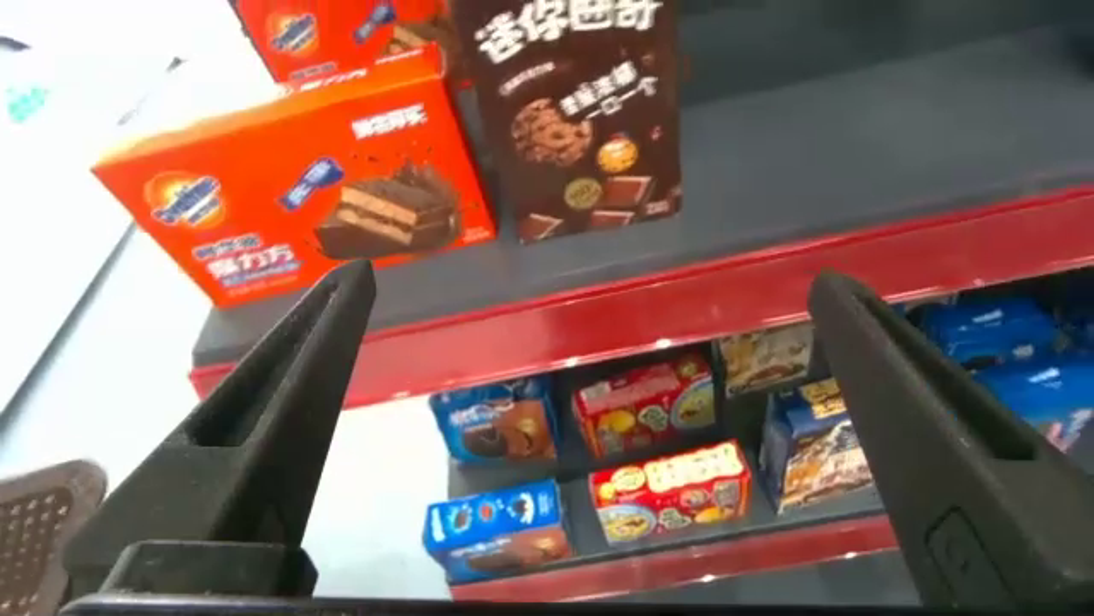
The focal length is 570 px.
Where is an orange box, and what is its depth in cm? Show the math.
Position in the image: (305, 182)
Edge pixels: (155, 239), (463, 141)
Size in the image = √((463 - 155)² + (239 - 141)²) = 323 px
Actual size ≈ 16.5 cm
Distance from the camera = focal length · actual size / size in the image = 570 · 16.5 / 323 = 29.1 cm
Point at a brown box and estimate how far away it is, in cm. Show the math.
Position in the image: (571, 69)
Edge pixels: (485, 121), (678, 117)
Size in the image = √((678 - 485)² + (121 - 117)²) = 193 px
Actual size ≈ 8.5 cm
Distance from the camera = focal length · actual size / size in the image = 570 · 8.5 / 193 = 25.1 cm
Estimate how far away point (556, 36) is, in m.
0.22
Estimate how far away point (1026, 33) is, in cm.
35.5
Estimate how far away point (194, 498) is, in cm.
7.2
